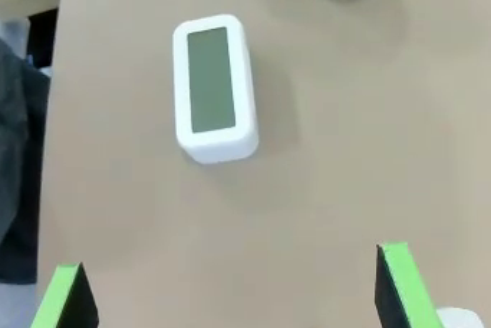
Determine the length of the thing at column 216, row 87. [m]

0.14 m

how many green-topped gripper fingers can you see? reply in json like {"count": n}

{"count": 2}

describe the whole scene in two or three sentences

a plain beige tabletop fills most of the view, with a white rounded device with a blank screen standing near the top. two black gripper fingers with bright green edges come in from the bottom, and part of a white object shows at the bottom right corner. dark fabric is visible past the table's left edge.

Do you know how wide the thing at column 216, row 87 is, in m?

0.07 m

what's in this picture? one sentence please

a small white device with a blank grey-green screen sits on a beige surface, with gripper fingertips poking in at the bottom.

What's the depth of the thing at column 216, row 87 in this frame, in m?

0.48 m

